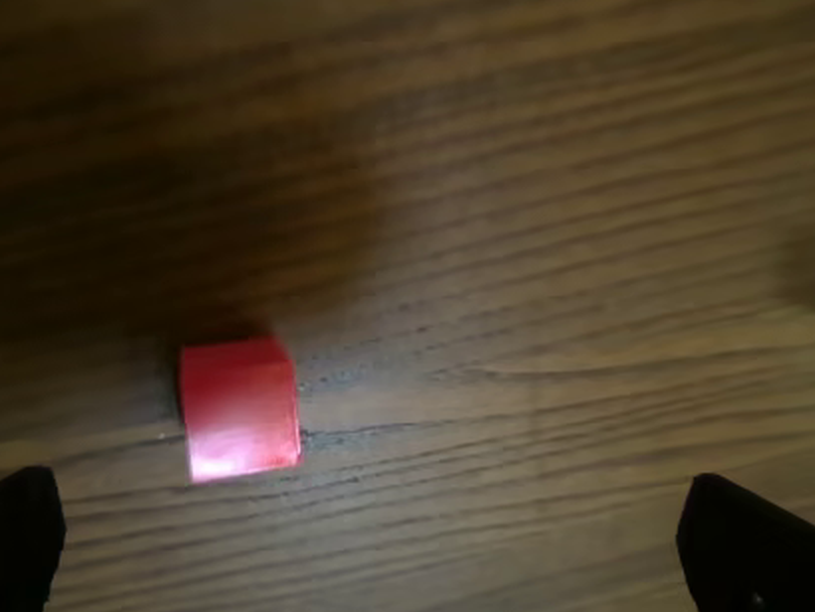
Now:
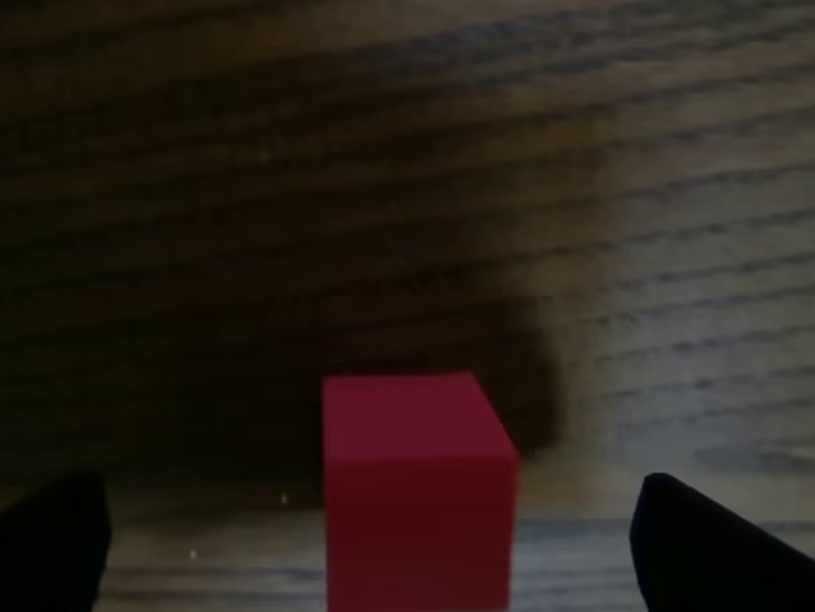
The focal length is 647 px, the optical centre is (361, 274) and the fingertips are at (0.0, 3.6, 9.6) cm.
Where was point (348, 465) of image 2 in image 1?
[196, 390]
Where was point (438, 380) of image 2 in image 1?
[249, 342]
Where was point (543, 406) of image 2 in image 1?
[325, 354]
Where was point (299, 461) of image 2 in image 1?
[168, 409]
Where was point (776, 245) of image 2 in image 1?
[450, 241]
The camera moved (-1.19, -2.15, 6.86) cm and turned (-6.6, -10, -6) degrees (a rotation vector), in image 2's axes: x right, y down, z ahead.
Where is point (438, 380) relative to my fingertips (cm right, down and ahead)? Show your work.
In image 1: (249, 342)
Lens distortion: small
Corrected for the turn = (249, 342) rotated by (6.6, 10, 6) degrees = (361, 261)
Parallax in y = 261 - 380 = -119 px
Pixels from centre = 261 - 274 = -13 px
Depth = (focal length * move down - pixels from centre * move ahead) / parallax = (647 * (-2.15) - (-13) * 6.86) / (-119) = (-1391.05 - (-89.18)) / (-119) = -1301.87 / (-119) = 10.9 cm
Right of the camera = (x - centre x) * depth / focal length = (438 - 361) * 10.9 / 647 = 1.3 cm
Down from the camera = (y - centre y) * depth / focal length = (380 - 274) * 10.9 / 647 = 1.8 cm
Offset = (right, down, depth) - fingertips = (1.3, 1.8, 10.9) - (0.0, 3.6, 9.6) = (1.3, -1.8, 1.3) cm
Would the fingertips close on that exact spot? no
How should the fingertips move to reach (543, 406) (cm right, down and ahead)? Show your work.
In image 1: (325, 354)
Lens distortion: small
Corrected for the turn = (325, 354) rotated by (6.6, 10, 6) degrees = (434, 281)
Parallax in y = 281 - 406 = -125 px
Pixels from centre = 281 - 274 = 7 px
Depth = (focal length * move down - pixels from centre * move ahead) / parallax = (647 * (-2.15) - 7 * 6.86) / (-125) = (-1391.05 - 48.02) / (-125) = -1439.07 / (-125) = 11.5 cm
Right of the camera = (x - centre x) * depth / focal length = (543 - 361) * 11.5 / 647 = 3.2 cm
Down from the camera = (y - centre y) * depth / focal length = (406 - 274) * 11.5 / 647 = 2.3 cm
Offset = (right, down, depth) - fingertips = (3.2, 2.3, 11.5) - (0.0, 3.6, 9.6) = (3.2, -1.3, 1.9) cm
Would the fingertips close on that exact spot? no
